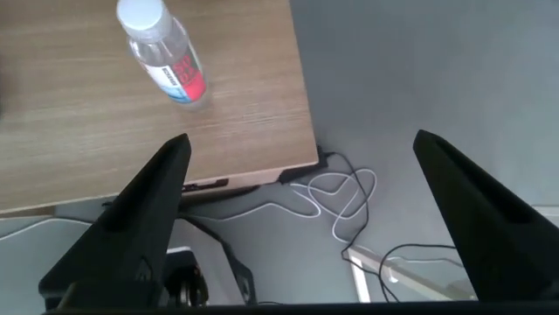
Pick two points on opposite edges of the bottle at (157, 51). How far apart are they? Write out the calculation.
Actual size ≈ 5.4 cm
Opposite edges: (137, 60), (188, 38)
Size in the image = √((188 - 137)² + (60 - 38)²) = 56 px
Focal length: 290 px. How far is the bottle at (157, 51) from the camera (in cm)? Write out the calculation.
Distance from the camera = focal length × actual size / size in the image = 290 × 5.4 / 56 = 28.0 cm
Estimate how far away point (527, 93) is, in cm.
135.3
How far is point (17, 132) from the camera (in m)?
0.401
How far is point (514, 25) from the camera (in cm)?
140.3
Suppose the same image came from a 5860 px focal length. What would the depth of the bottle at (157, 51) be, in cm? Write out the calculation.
Distance from the camera = focal length × actual size / size in the image = 5860 × 5.4 / 56 = 565.1 cm
